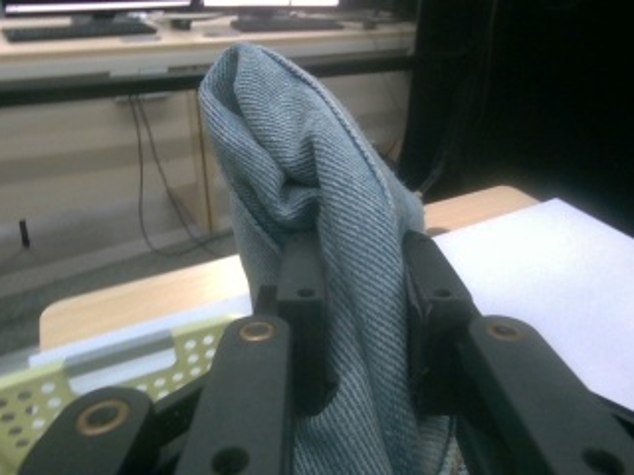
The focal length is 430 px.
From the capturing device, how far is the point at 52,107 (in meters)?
1.21

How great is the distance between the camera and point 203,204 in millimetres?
1688

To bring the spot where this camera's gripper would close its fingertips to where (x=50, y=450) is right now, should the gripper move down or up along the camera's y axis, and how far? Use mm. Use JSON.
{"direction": "down", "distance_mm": 19}

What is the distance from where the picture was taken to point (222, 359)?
6.5cm

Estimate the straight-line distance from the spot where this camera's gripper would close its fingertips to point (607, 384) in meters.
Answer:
0.45

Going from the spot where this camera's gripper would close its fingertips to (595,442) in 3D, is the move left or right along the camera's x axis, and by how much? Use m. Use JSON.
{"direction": "right", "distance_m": 0.023}

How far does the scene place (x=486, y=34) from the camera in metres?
1.42

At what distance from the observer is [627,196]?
1.06m

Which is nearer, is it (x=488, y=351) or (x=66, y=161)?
(x=488, y=351)

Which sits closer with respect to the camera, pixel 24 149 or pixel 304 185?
pixel 304 185

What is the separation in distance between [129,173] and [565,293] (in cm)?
130.4

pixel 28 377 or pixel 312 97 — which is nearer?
pixel 312 97

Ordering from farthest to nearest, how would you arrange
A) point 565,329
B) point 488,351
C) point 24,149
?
point 24,149, point 565,329, point 488,351

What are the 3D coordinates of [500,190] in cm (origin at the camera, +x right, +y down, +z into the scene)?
(34.5, -8.8, 80.9)

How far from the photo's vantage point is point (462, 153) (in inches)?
64.22

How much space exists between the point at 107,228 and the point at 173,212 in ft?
0.90

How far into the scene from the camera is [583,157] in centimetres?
116.9

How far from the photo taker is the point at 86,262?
5.034 feet

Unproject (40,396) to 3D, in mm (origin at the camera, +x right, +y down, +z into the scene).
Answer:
(-204, 118, 315)

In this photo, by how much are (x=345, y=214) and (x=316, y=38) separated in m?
1.66

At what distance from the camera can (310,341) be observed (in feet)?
0.26

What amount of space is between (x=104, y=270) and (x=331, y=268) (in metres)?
1.61

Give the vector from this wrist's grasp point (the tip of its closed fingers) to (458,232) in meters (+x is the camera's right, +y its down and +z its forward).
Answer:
(0.202, -0.015, 0.529)

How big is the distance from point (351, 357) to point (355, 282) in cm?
1.5

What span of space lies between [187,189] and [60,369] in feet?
4.61

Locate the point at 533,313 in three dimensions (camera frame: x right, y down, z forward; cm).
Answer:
(25.7, 9.0, 50.8)

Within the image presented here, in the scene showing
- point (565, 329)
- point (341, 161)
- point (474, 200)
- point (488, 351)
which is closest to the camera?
point (488, 351)
